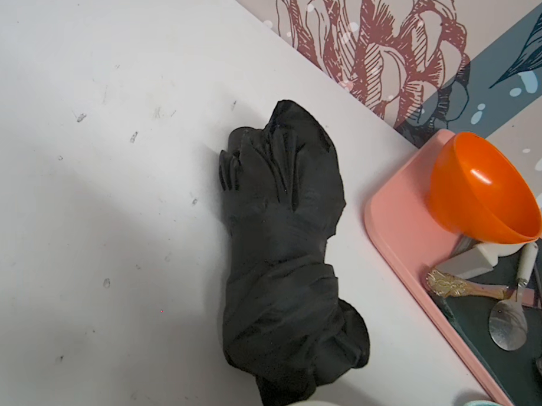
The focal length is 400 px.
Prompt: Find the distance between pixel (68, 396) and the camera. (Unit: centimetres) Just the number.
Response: 17.6

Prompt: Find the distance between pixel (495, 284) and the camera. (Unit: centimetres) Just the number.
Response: 47.2

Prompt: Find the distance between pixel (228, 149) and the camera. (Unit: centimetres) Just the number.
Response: 32.4

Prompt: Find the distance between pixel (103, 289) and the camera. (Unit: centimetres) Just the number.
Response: 21.2

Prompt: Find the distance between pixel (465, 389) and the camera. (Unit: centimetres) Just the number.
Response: 37.5

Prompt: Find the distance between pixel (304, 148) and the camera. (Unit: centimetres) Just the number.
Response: 28.0

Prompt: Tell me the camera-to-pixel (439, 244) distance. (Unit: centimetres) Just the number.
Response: 45.6

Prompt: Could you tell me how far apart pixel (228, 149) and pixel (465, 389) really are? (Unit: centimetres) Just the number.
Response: 26.7

